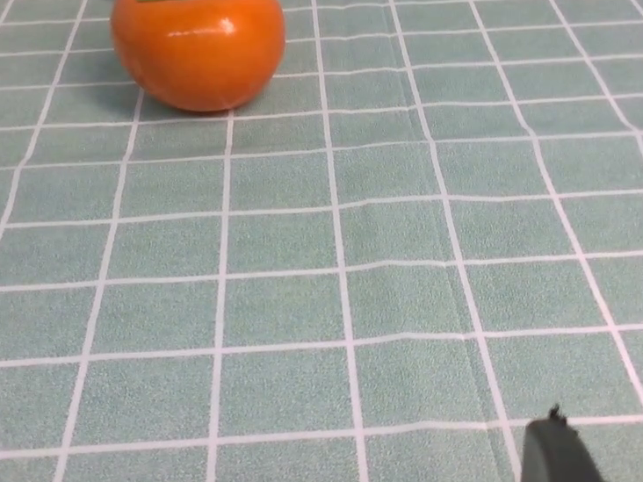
How far is pixel column 443, row 149 from me, looking through this camera?
~384mm
Between pixel column 78, row 401 and pixel column 239, row 53, which is at greater depth?
pixel column 239, row 53
From the camera, how far is pixel column 446, row 472?
~247mm
For my depth test, please say which of pixel column 74, row 248 and pixel column 508, row 39 is the farther object.
pixel column 508, row 39
Let me know the depth of pixel column 320, row 228.
~341mm
